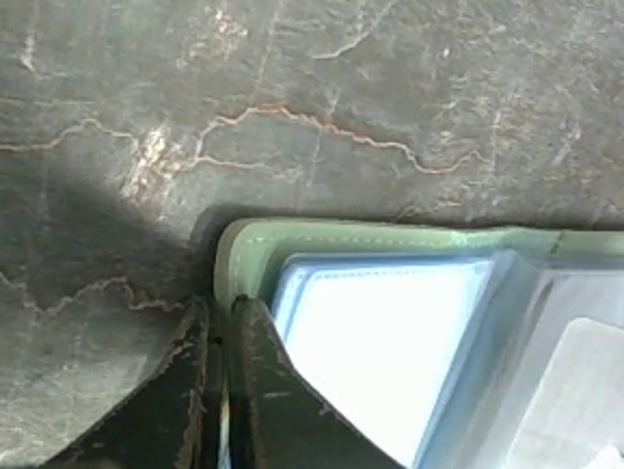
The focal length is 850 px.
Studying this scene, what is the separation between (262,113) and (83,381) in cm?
5.4

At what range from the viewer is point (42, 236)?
12.2 cm

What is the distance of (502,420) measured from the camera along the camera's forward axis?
22.6 centimetres

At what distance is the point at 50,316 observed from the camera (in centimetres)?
12.9

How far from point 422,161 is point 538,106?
35mm

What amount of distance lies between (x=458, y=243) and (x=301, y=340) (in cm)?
4.7

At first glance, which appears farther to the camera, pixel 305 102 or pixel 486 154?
pixel 486 154

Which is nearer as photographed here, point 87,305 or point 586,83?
point 87,305

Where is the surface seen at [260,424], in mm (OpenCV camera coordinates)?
(-6, 21, 92)

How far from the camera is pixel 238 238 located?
145 millimetres

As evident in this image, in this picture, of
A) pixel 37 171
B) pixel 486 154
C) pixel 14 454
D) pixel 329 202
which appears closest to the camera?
pixel 37 171

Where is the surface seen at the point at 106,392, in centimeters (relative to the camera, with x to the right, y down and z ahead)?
(-3.6, 2.7, 14.4)

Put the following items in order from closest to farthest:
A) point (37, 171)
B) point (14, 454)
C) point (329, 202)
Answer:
point (37, 171) → point (14, 454) → point (329, 202)

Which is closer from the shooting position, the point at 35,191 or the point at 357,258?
the point at 35,191

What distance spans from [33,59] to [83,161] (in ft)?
0.058

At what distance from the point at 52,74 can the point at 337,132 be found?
0.186 feet

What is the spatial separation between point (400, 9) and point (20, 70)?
0.227 feet

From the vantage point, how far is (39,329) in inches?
5.09

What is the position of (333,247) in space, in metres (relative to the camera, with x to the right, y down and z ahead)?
(0.004, 0.002, 0.164)

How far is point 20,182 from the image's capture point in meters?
0.116

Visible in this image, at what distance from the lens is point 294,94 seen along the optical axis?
141 millimetres

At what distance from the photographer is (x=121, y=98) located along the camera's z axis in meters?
0.120

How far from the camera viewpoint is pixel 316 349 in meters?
0.170
